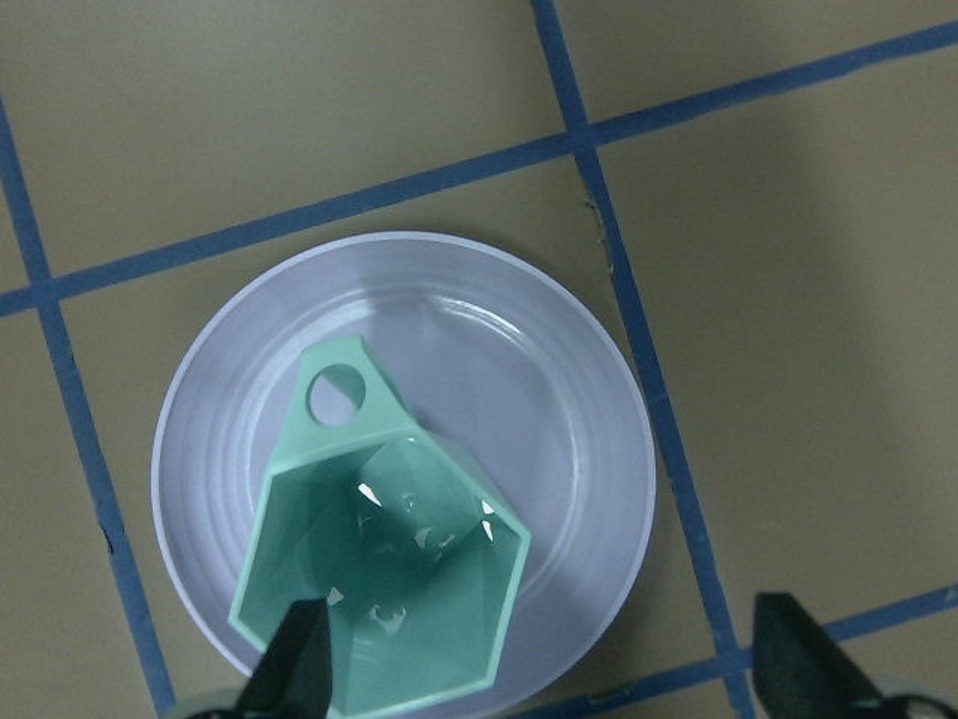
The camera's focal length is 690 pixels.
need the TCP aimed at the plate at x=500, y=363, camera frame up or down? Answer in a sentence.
To point straight at the plate at x=500, y=363, the robot's hand shifts in its camera picture up.
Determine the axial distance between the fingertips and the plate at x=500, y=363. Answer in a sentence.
The forward offset of the plate at x=500, y=363 from the gripper's fingertips along the gripper's pointing direction is 5.5 in.
